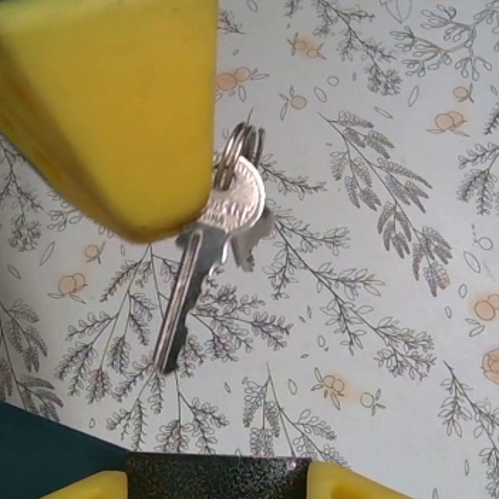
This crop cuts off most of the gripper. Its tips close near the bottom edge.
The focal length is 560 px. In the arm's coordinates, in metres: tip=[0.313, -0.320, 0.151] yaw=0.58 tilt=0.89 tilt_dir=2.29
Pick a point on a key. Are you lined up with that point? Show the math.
Key: at (206, 259)
Where the gripper would land if lowered vertically: (214, 497)
Error right in the image ≈ 0.002 m
Error up in the image ≈ 0.037 m
Image right, in the arm's axes = (cos(yaw), sin(yaw)) = (cos(0.58), sin(0.58)) = (0.836, 0.548)
Image up, in the arm's axes = (-sin(yaw), cos(yaw)) = (-0.548, 0.836)
Move = error right · image right + error up · image up = 0.002 · (0.836, 0.548) + 0.037 · (-0.548, 0.836) = (-0.019, 0.032) m
New position = tip + move = (0.313, -0.320) + (-0.019, 0.032) = (0.294, -0.288) m
Length of the move = √((-0.019)² + 0.032²) = 0.037 m
Lined up (within 0.02 m)? 0.037 ≥ 0.02, so no
